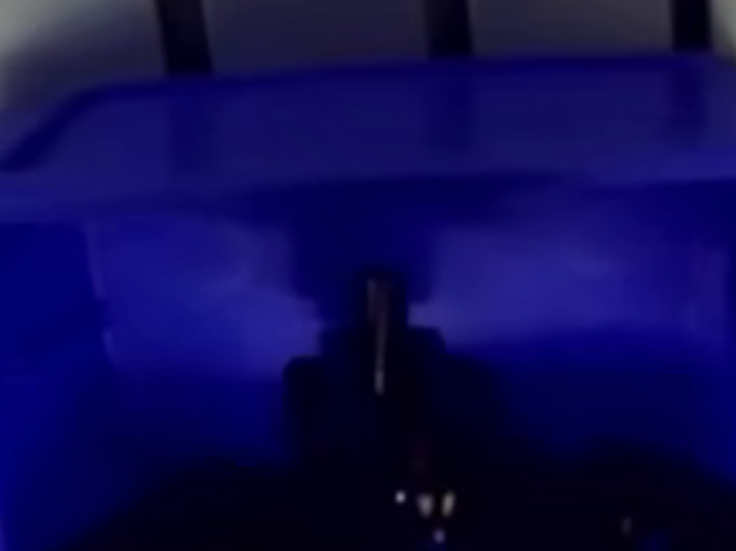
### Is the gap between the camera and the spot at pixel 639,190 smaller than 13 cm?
Nope.

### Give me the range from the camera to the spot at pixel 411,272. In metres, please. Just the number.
0.198

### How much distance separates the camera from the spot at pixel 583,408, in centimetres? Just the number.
21.2

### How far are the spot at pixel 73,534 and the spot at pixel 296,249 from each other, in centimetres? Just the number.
7.4

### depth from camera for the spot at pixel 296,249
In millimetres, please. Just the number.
195

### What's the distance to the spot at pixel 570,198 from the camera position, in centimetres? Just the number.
19.4

